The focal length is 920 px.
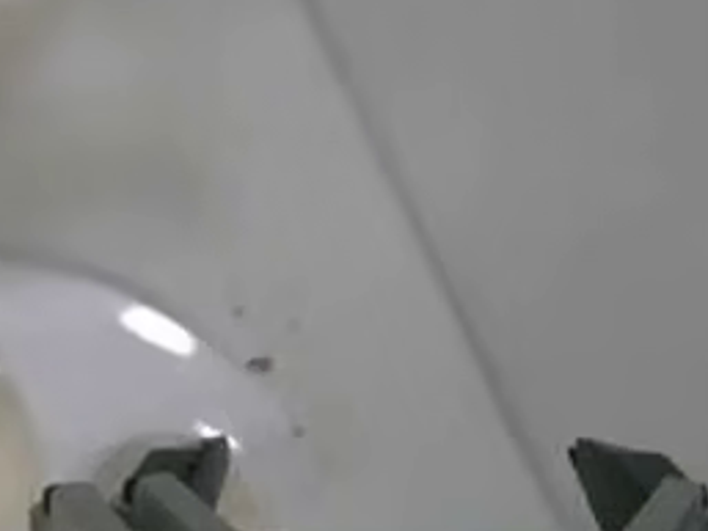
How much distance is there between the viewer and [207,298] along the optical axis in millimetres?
429

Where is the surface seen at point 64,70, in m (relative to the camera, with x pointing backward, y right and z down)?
(-0.438, -0.139, -0.094)

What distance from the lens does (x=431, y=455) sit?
466 mm

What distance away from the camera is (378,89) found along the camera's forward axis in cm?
56.1

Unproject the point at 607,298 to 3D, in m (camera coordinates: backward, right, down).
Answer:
(-0.485, 0.135, 0.017)

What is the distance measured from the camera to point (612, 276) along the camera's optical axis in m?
0.479

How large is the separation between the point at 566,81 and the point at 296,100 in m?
0.150

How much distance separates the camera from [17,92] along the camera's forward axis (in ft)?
1.373

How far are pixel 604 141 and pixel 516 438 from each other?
6.61 inches

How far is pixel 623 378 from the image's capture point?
48.9cm

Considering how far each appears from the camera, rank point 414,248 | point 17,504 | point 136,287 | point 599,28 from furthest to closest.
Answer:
point 414,248, point 599,28, point 136,287, point 17,504

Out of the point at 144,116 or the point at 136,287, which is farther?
the point at 144,116

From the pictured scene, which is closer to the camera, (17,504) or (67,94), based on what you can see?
(17,504)

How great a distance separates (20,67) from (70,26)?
4.0 cm

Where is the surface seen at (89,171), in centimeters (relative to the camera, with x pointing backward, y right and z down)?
(-42.3, -12.2, -4.3)

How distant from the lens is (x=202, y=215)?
1.468 feet

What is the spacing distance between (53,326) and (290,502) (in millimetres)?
127

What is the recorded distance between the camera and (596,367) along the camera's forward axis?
501 mm

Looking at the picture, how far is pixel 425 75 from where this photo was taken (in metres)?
0.539

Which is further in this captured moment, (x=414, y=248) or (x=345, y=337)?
(x=414, y=248)

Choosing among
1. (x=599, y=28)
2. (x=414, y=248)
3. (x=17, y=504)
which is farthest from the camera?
(x=414, y=248)

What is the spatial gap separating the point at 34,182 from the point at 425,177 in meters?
0.234

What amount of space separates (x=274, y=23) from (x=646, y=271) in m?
0.253
